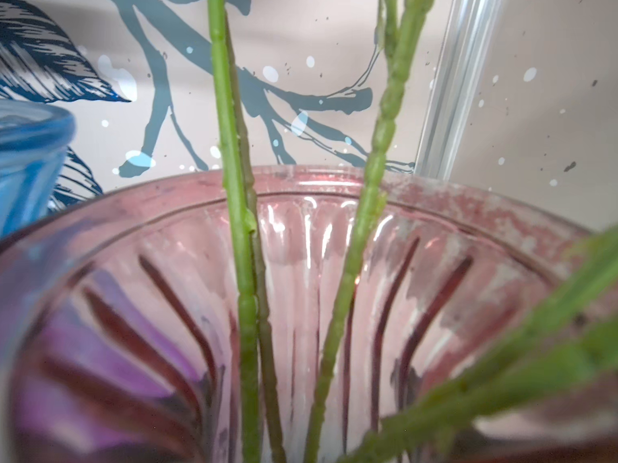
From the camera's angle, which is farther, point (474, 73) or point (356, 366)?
point (474, 73)

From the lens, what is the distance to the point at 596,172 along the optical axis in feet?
0.778

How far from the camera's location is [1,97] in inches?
10.63

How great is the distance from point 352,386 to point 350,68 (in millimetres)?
353

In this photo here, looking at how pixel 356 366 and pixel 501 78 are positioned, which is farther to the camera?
pixel 501 78

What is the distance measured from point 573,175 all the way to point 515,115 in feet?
0.301

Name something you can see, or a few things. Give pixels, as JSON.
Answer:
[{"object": "pink vase", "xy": [301, 248]}]

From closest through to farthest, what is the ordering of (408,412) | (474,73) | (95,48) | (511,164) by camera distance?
(408,412)
(95,48)
(511,164)
(474,73)

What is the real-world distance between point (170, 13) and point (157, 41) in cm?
3.0

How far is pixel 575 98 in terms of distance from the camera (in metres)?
0.249

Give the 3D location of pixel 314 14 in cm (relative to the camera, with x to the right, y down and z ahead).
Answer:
(0.7, -23.8, 31.3)

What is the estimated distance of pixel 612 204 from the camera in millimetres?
229

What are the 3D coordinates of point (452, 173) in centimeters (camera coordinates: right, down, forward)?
(21.5, -8.1, 40.3)

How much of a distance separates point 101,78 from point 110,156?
78mm

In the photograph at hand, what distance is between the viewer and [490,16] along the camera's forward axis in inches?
12.64

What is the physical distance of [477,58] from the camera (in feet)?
1.121

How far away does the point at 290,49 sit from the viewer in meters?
0.323

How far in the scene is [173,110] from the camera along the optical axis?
1.040 feet
